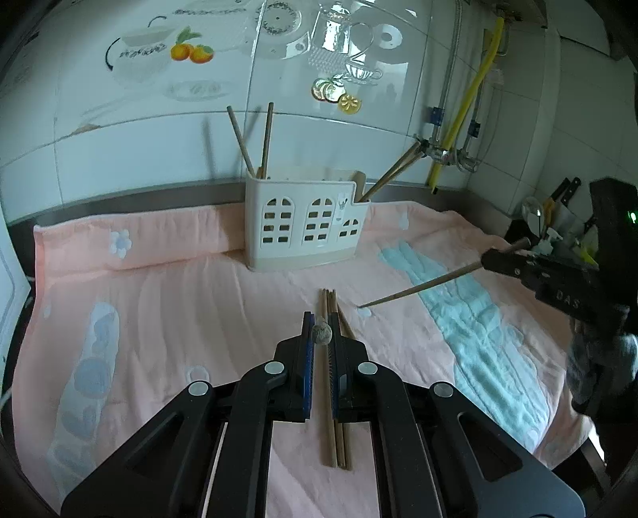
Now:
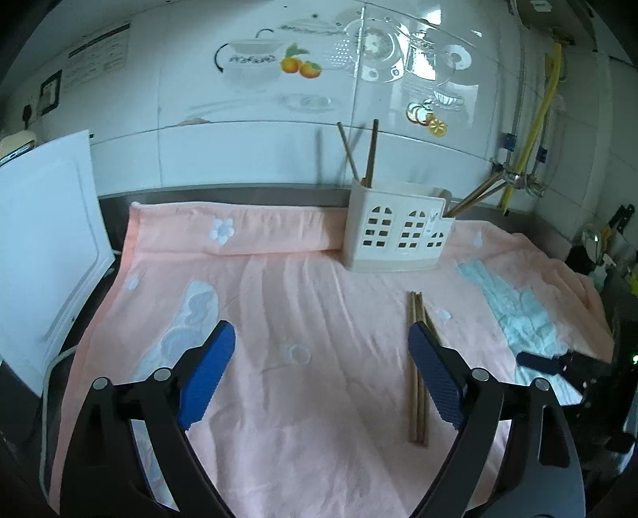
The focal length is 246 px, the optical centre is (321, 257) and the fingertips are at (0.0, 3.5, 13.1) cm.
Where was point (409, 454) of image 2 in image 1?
[332, 478]
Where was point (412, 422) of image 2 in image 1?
[330, 443]
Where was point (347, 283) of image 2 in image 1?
[249, 287]
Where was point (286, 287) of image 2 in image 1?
[183, 299]
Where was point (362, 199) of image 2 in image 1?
[255, 192]
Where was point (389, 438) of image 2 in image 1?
[306, 462]
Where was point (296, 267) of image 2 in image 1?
[194, 275]
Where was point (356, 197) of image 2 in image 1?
[250, 191]
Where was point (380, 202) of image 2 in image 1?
[276, 193]
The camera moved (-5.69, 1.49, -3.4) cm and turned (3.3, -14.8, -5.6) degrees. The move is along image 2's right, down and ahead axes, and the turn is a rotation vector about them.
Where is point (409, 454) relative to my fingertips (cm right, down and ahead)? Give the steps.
Same point in image 1: (332, 478)
Lens distortion: too large to triangulate
Depth ≈ 16.4 cm
Right of the camera ≈ 8.3 cm
Down from the camera ≈ 18.4 cm
From the fingertips = (right, down, depth) - fingertips = (8.3, 18.4, 16.4) - (0.0, 3.5, 13.1) = (8.3, 14.9, 3.3) cm
Would closing now pinch that exact spot? no
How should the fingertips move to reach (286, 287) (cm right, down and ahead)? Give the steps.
Same point in image 1: (183, 299)
Lens distortion: too large to triangulate
Depth ≈ 35.3 cm
Right of the camera = (x - centre x) * depth / focal length = (286 - 321) * 35.3 / 246 = -5.0 cm
Down from the camera = (y - centre y) * depth / focal length = (287 - 257) * 35.3 / 246 = 4.3 cm
From the fingertips = (right, down, depth) - fingertips = (-5.0, 4.3, 35.3) - (0.0, 3.5, 13.1) = (-5.0, 0.8, 22.2) cm
Would closing now pinch that exact spot? no
